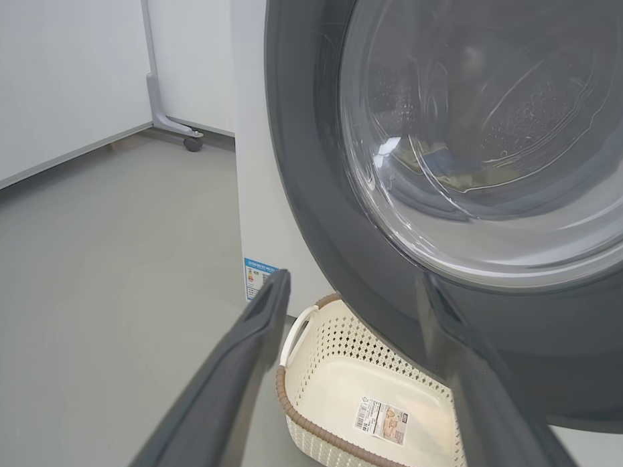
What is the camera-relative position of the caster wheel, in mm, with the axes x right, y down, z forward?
(-554, -319, 1152)
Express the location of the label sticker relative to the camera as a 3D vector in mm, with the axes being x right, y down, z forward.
(48, 294, 512)
